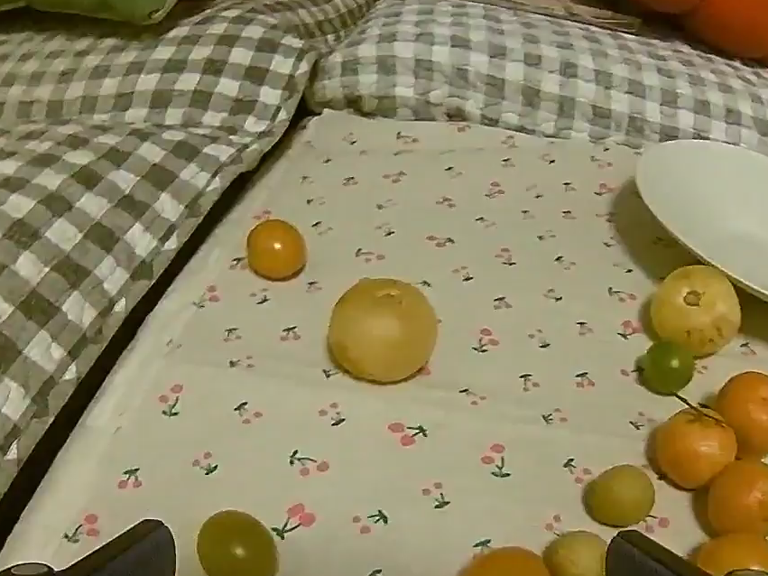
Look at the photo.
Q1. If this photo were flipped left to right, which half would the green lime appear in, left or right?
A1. left

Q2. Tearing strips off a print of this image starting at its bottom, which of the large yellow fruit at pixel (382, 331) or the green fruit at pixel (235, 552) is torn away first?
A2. the green fruit

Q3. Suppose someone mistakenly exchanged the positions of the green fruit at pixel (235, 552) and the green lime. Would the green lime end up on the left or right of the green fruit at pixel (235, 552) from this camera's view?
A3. left

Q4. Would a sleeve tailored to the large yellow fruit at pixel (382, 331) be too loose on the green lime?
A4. yes

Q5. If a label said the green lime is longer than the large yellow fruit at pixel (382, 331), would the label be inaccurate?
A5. yes

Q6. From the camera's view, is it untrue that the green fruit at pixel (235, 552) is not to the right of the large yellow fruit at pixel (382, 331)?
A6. no

